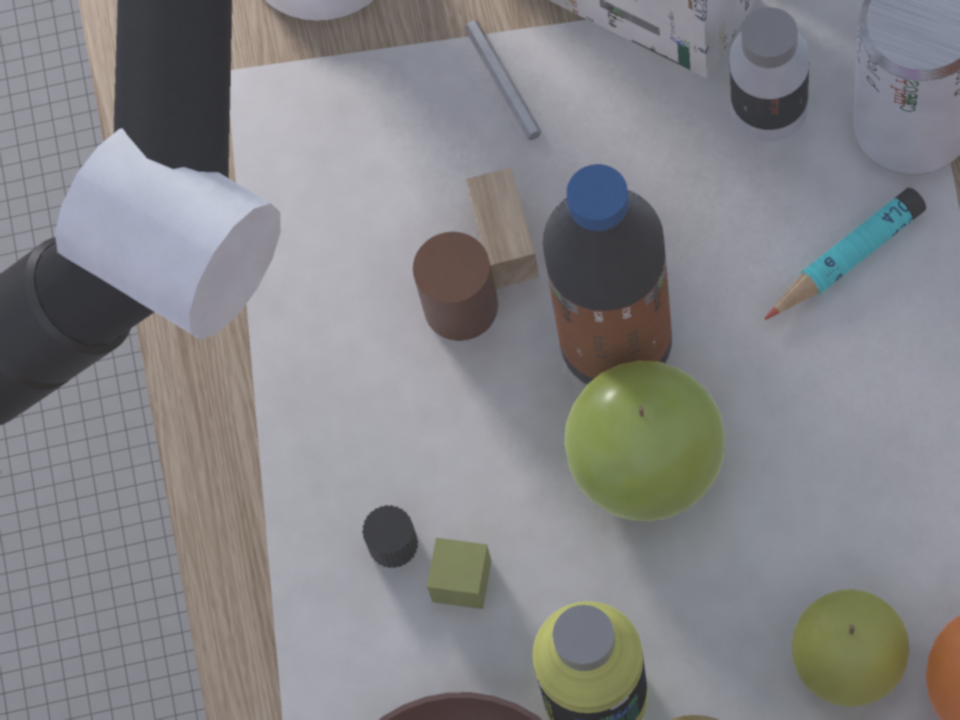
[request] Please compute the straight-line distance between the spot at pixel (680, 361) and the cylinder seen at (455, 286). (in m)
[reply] 0.13 m
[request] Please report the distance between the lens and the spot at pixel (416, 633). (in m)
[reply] 1.56 m
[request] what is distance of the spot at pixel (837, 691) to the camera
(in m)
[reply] 1.49 m
